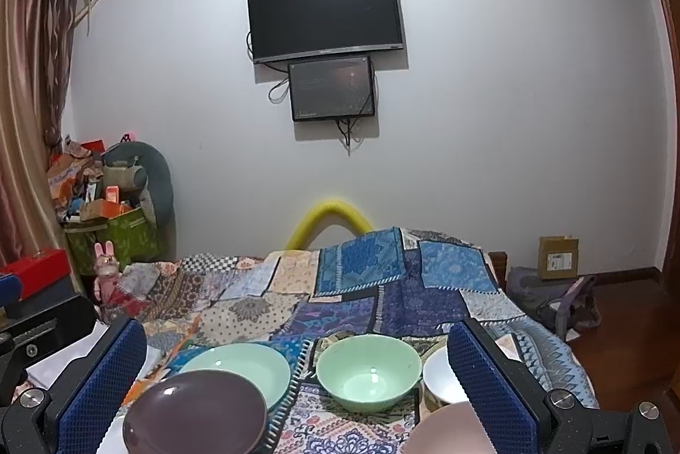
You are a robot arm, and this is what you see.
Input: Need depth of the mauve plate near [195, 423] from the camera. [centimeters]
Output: 41.4 centimeters
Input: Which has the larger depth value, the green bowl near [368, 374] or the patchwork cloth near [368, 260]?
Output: The patchwork cloth
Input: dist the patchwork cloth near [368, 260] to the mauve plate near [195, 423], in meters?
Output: 0.683 meters
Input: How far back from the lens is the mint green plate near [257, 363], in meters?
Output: 0.563 meters
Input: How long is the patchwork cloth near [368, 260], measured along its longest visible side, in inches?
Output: 9.9 inches
